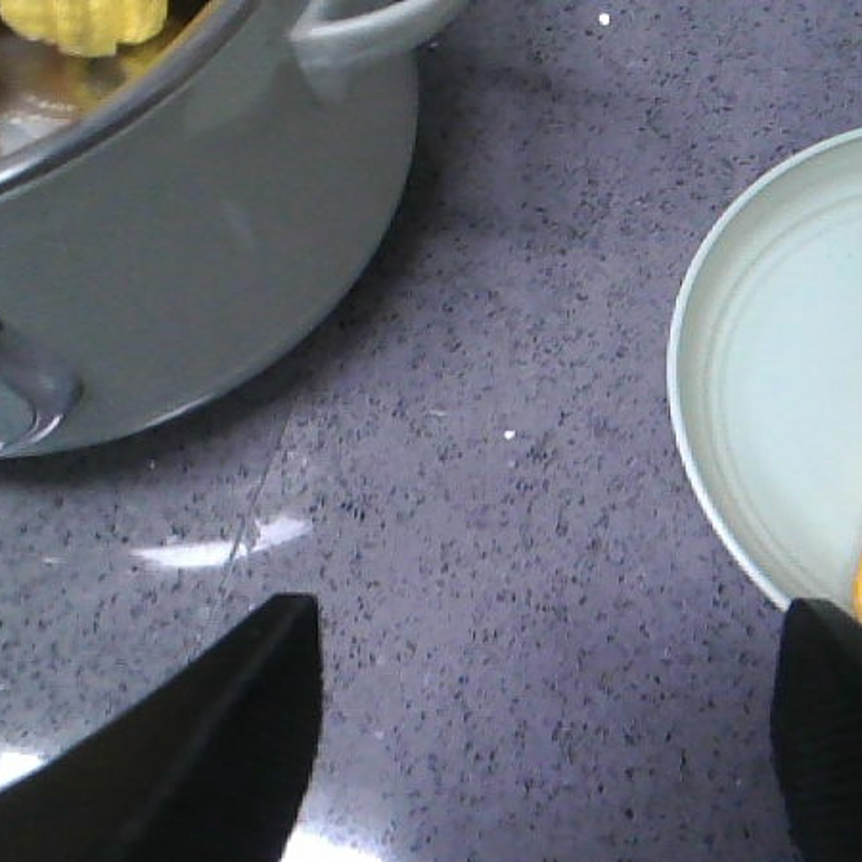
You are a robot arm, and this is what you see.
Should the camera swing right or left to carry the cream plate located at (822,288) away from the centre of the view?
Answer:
Left
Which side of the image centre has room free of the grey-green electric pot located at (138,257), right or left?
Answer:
Right
